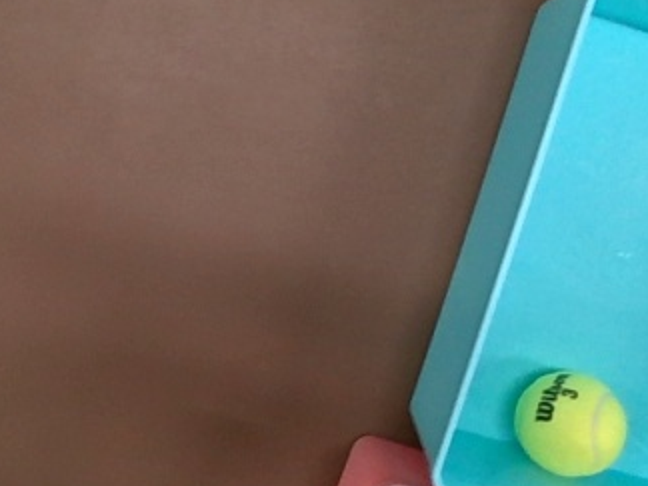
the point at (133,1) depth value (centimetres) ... 49.3
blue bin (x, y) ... (481,265)
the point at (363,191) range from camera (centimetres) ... 53.4
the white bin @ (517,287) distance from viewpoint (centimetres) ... Not found.
